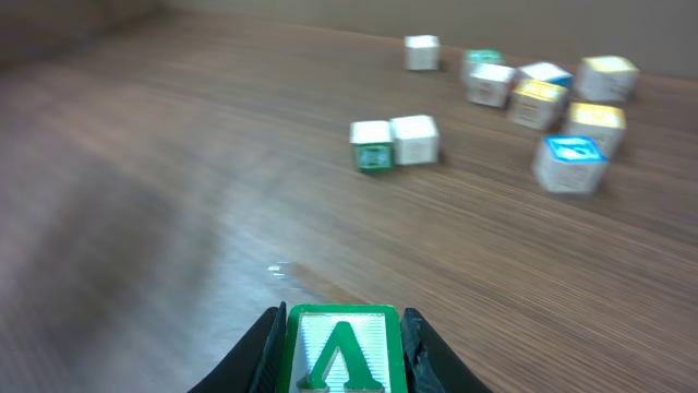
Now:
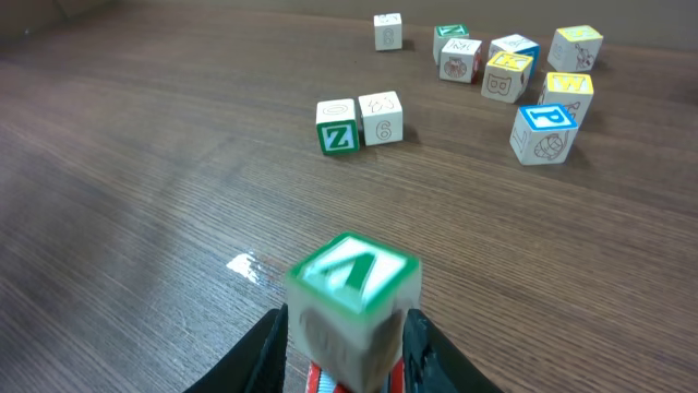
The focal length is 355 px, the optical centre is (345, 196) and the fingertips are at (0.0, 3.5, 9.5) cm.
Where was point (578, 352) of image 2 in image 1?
[593, 374]
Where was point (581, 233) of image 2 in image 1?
[602, 262]
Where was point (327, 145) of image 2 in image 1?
[362, 163]
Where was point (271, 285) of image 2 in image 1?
[311, 292]
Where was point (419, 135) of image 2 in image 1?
[449, 158]
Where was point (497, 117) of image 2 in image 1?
[526, 143]
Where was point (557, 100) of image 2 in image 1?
[584, 132]
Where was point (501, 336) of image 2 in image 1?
[519, 352]
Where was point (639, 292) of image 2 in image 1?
[653, 321]
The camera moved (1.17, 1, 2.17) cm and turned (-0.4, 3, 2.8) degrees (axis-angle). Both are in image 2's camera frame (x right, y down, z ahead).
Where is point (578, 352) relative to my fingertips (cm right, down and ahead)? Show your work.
In image 1: (593, 374)
Lens distortion: small
Corrected for the turn = (593, 374) rotated by (0.4, -3, -2.8) degrees = (573, 353)
Shift in x = 573 - 578 = -5 px, too small to triangulate
Estimated depth ≈ 16.1 cm
Right of the camera ≈ 10.7 cm
Down from the camera ≈ 7.2 cm
Offset = (right, down, depth) - fingertips = (10.7, 7.2, 16.1) - (0.0, 3.5, 9.5) = (10.7, 3.7, 6.6) cm
Would the fingertips close on that exact spot? no
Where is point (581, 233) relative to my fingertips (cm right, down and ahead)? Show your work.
In image 1: (602, 262)
Lens distortion: small
Corrected for the turn = (602, 262) rotated by (0.4, -3, -2.8) degrees = (577, 245)
Shift in y = 245 - 233 = 12 px
Pixels from centre = 245 - 196 = 49 px
Depth = (focal length * move down - pixels from centre * move ahead) / shift = (355 * 1 - 49 * 2.17) / 12 = (355 - 106.33) / 12 = 248.67 / 12 = 20.7 cm
Right of the camera ≈ 13.9 cm
Down from the camera ≈ 2.2 cm
Offset = (right, down, depth) - fingertips = (13.9, 2.2, 20.7) - (0.0, 3.5, 9.5) = (13.9, -1.3, 11.2) cm
Would the fingertips close on that exact spot? no
